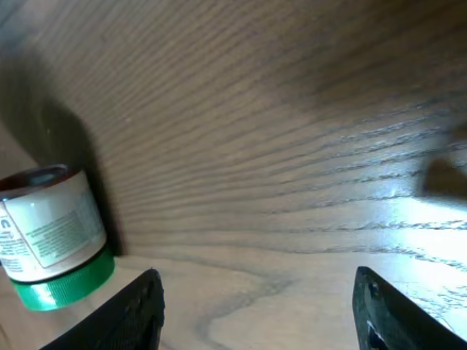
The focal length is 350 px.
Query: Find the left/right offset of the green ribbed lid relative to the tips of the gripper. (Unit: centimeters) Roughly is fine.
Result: left 13
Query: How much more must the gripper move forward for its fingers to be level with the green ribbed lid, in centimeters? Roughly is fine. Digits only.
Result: 10
